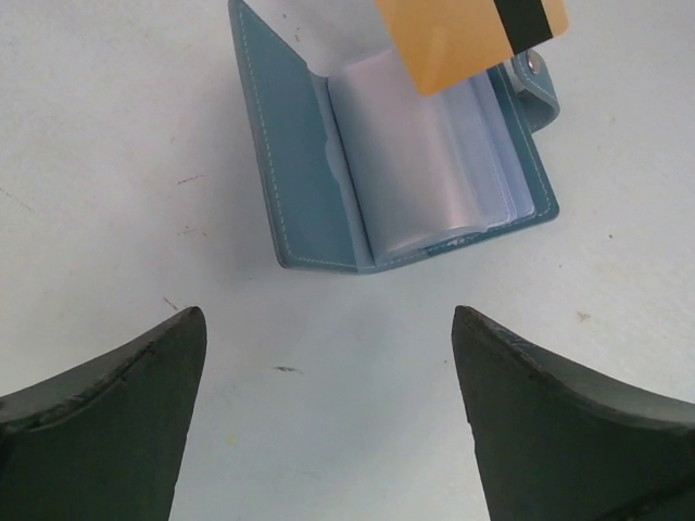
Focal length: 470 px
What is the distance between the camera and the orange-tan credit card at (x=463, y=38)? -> 16.0 centimetres
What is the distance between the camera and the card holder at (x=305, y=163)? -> 18.6 centimetres
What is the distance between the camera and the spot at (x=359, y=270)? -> 21.1 centimetres
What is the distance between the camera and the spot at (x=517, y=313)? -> 20.5 centimetres
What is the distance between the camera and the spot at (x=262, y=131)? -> 16.1 centimetres
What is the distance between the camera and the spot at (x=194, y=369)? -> 13.6 centimetres
